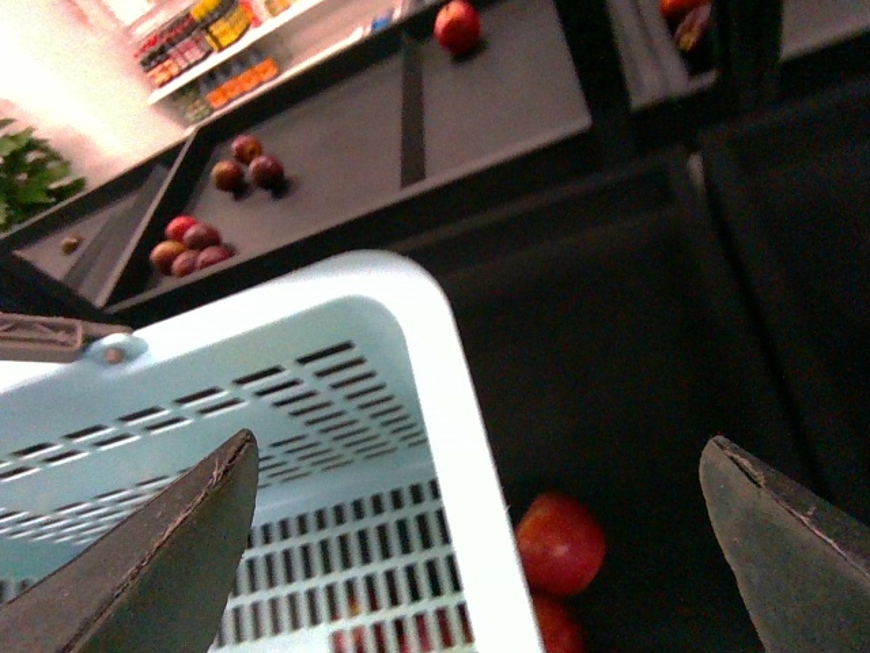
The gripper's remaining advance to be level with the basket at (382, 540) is 6.9 in.
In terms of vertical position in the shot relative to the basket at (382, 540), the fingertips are further up.
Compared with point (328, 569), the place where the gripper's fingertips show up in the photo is higher.
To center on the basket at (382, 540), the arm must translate left.
